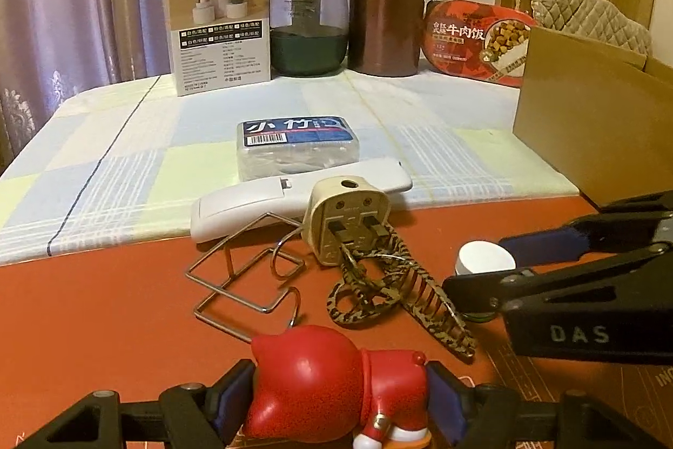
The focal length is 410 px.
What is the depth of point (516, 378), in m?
0.181
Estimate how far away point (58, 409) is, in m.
0.154
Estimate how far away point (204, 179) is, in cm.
30.8
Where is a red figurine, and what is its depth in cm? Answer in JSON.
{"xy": [317, 388], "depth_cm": 12.6}
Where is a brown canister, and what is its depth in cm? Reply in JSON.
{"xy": [385, 7], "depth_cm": 47.7}
